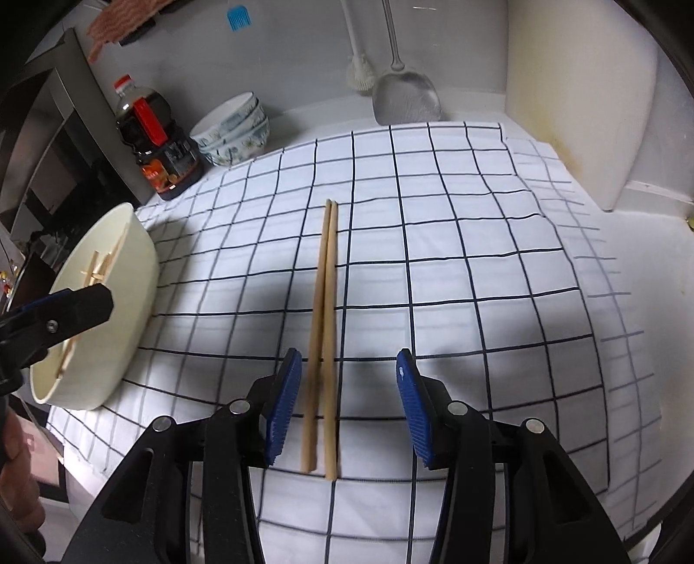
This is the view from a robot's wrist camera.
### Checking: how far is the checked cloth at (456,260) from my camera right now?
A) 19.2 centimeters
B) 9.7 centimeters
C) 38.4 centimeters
A

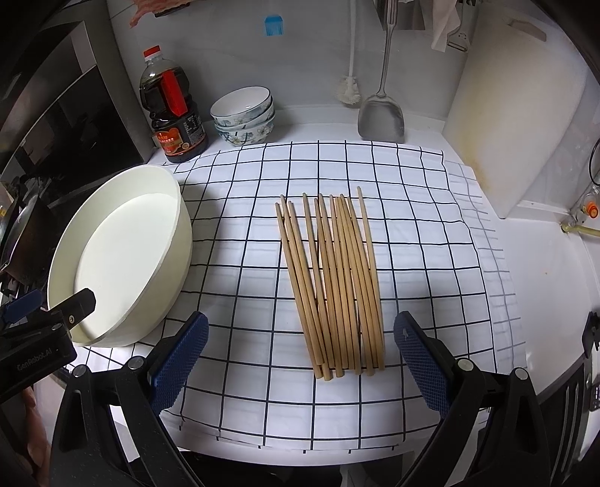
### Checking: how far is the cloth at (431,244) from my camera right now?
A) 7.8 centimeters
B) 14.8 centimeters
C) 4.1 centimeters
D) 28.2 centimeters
D

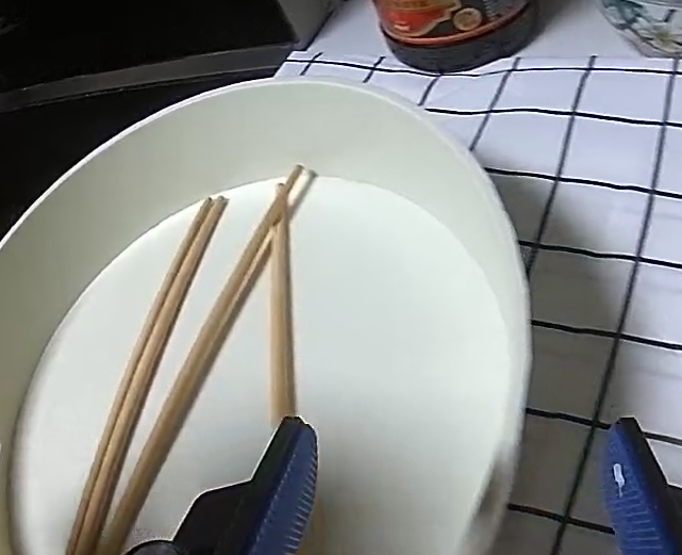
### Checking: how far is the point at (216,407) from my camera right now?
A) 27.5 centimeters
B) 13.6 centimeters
A

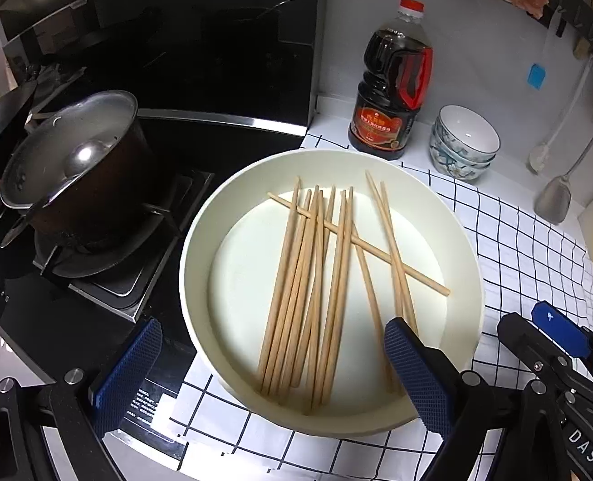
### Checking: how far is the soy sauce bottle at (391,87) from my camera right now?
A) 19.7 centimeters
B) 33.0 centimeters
B

